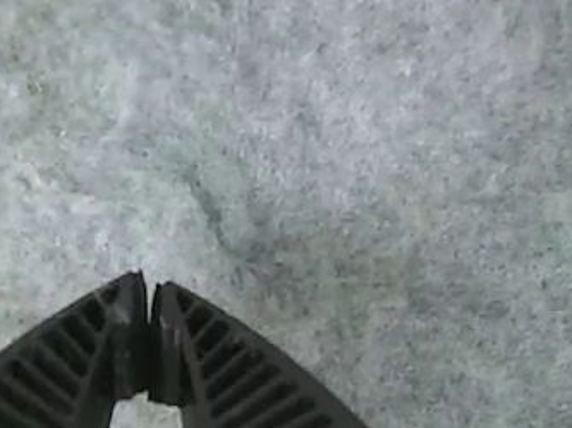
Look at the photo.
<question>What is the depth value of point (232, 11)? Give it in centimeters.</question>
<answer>15.8 centimeters.</answer>
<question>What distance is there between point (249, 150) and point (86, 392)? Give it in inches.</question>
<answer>2.9 inches.</answer>
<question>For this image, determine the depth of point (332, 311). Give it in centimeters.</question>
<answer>16.7 centimeters.</answer>
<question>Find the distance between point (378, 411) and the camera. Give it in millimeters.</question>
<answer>171 millimeters.</answer>
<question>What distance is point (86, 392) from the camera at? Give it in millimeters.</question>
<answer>100 millimeters.</answer>
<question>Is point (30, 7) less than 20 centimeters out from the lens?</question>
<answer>Yes.</answer>
